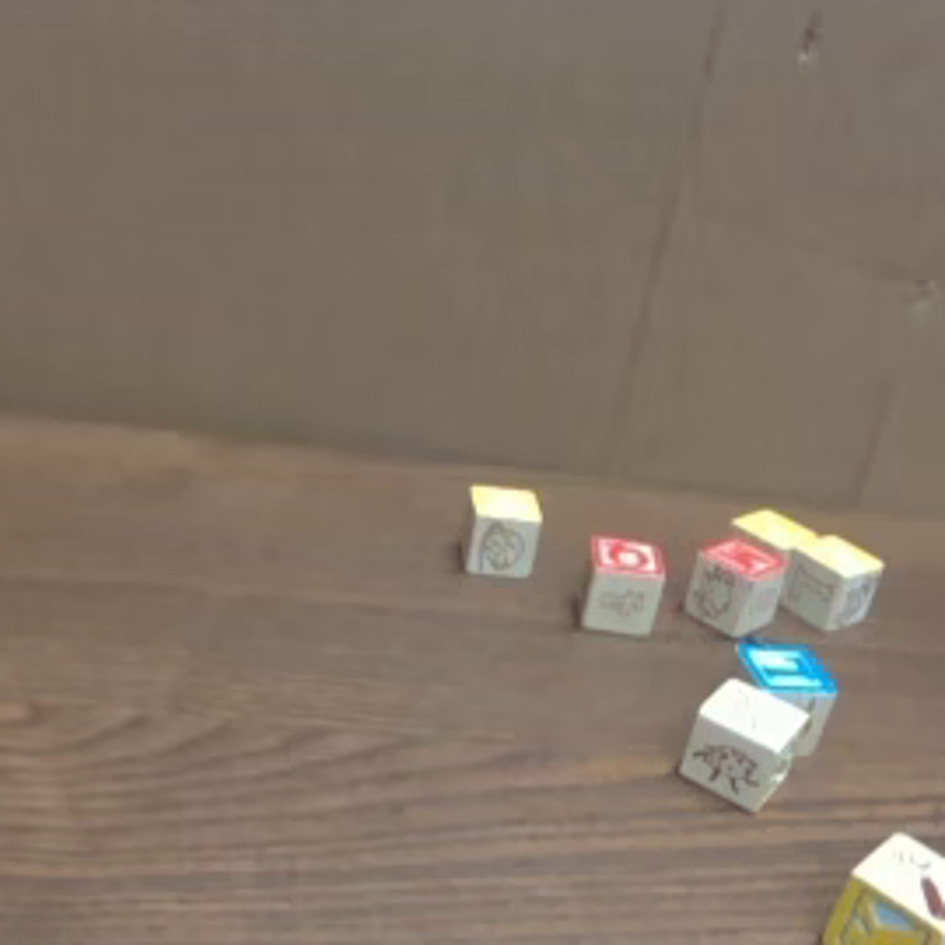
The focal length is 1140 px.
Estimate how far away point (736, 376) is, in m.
0.612
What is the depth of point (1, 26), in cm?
52.4
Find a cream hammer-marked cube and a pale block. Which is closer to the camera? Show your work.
Cream hammer-marked cube: at (747, 726), depth ≈ 38.6 cm
Pale block: at (624, 561), depth ≈ 47.6 cm
Comparison: 38.6 < 47.6
Closer to the camera: cream hammer-marked cube
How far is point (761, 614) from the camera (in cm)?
49.9
